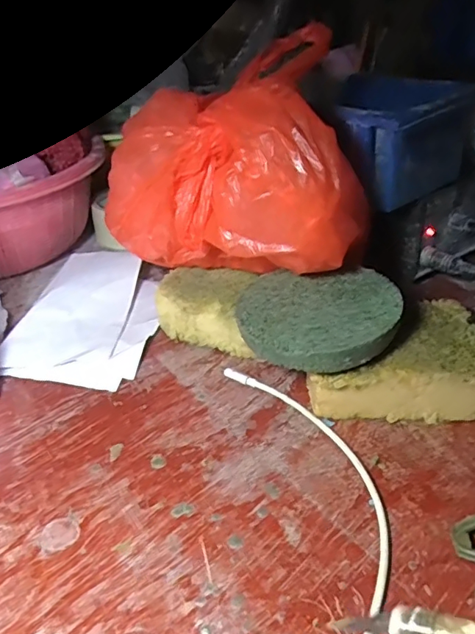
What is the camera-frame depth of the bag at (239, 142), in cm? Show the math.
Opposite edges: (105, 207), (369, 206)
Real span across the line of sight ≈ 19.3 cm
Span in pixels = √((369 - 105)² + (207 - 206)²) = 264 px
Focal length ≈ 520 px
Distance from the camera = focal length × real span / span in pixels = 520 × 19.3 / 264 = 38.0 cm
